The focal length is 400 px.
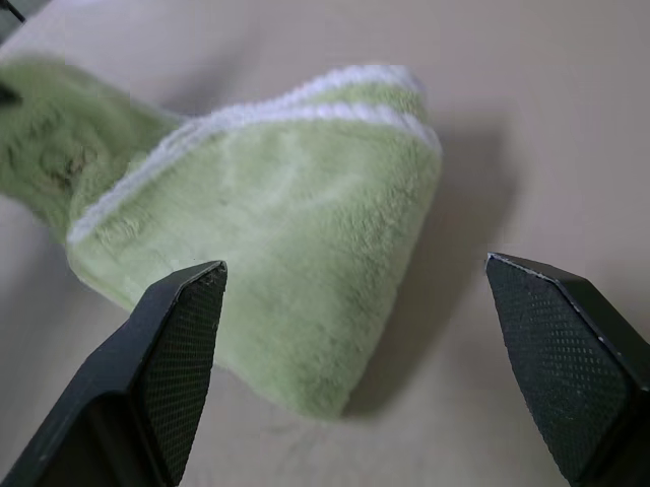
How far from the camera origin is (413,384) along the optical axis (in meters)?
0.125

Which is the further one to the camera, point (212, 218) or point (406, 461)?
point (212, 218)

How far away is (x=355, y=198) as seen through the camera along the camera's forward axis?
132 mm

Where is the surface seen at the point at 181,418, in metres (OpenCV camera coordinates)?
(-0.025, 0.031, 0.070)

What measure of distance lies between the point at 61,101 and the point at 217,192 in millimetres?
106

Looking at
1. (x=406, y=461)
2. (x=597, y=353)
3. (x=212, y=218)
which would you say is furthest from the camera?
(x=212, y=218)

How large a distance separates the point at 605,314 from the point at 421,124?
0.296 ft

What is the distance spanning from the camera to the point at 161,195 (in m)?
0.184

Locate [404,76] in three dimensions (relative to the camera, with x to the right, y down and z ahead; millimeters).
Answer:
(31, -62, 147)

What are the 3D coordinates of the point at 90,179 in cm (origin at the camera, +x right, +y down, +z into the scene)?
(-11.9, -3.3, 20.6)

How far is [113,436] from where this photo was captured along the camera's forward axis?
57 mm

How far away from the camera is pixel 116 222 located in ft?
0.600

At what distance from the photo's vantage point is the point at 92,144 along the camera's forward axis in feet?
0.684

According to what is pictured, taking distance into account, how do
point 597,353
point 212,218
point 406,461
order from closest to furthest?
1. point 597,353
2. point 406,461
3. point 212,218

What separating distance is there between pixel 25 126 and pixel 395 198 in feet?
0.623

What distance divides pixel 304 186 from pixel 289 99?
5.0 cm

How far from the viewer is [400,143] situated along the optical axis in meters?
0.135

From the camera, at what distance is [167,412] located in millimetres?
65

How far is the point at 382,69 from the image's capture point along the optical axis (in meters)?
0.152

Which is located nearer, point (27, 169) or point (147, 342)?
point (147, 342)

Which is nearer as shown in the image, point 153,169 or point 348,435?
point 348,435

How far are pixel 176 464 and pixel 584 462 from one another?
68mm
